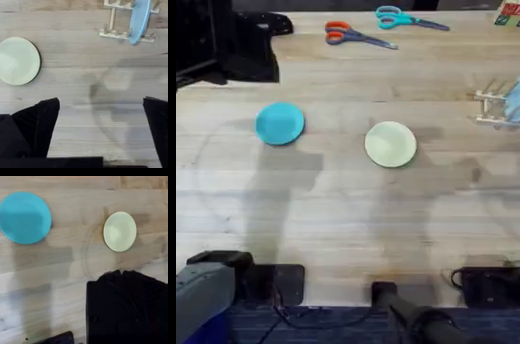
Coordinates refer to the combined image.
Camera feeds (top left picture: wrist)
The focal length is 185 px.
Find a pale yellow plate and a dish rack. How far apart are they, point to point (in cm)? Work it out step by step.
Pale yellow plate: at (16, 60), depth: about 45.2 cm
Dish rack: at (119, 20), depth: about 43.6 cm
Offset in the image plane: about 26.5 cm
Depth offset = 45.2 - 43.6 = 1.6 cm
Total distance = sqrt(offset in the image plane^2 + depth offset^2) = sqrt(26.5^2 + 1.6^2) = 26.5 cm
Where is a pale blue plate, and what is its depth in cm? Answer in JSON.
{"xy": [141, 20], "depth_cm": 34.1}
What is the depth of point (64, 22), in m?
0.443
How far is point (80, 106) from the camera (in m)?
0.457
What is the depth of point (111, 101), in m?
0.453
